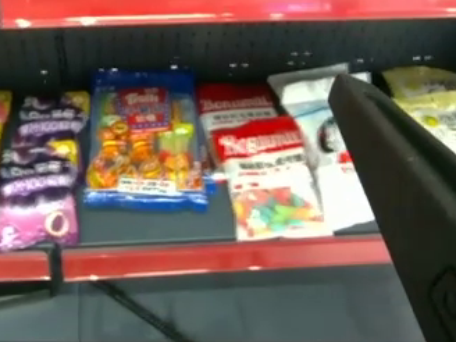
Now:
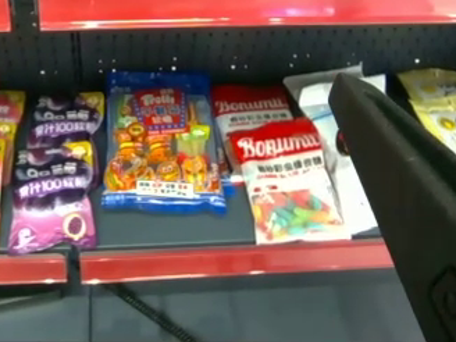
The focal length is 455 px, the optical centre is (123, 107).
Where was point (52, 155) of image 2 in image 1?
[36, 153]
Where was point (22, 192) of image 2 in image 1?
[7, 190]
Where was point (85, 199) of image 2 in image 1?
[68, 197]
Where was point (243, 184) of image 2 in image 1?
[225, 181]
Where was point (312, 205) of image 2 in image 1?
[292, 202]
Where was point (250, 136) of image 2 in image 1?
[233, 134]
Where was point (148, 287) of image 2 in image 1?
[131, 284]
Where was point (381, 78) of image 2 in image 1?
[366, 76]
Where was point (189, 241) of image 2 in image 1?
[171, 238]
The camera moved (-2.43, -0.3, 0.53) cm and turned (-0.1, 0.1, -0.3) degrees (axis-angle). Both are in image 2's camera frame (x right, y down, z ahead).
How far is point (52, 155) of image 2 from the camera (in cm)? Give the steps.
In image 1: (36, 153)
Lens distortion: small
Without the rotation = (36, 153) rotated by (0.1, -0.1, 0.3) degrees = (35, 152)
Parallax in x = 35 - 52 = -17 px
Pixels from centre = 35 - 123 = -88 px
Depth = (focal length × move right - pixels from centre × move ahead) / parallax = (455 × (-2.43) - (-88) × 0.53) / (-17) = (-1105.65 - (-46.64)) / (-17) = -1059.01 / (-17) = 62.3 cm
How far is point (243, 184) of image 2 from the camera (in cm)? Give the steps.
In image 1: (225, 181)
Lens distortion: small
Without the rotation = (225, 181) rotated by (0.1, -0.1, 0.3) degrees = (224, 181)
Parallax in x = 224 - 243 = -19 px
Pixels from centre = 224 - 123 = 101 px
Depth = (focal length × move right - pixels from centre × move ahead) / parallax = (455 × (-2.43) - 101 × 0.53) / (-19) = (-1105.65 - 53.53) / (-19) = -1159.18 / (-19) = 61.0 cm
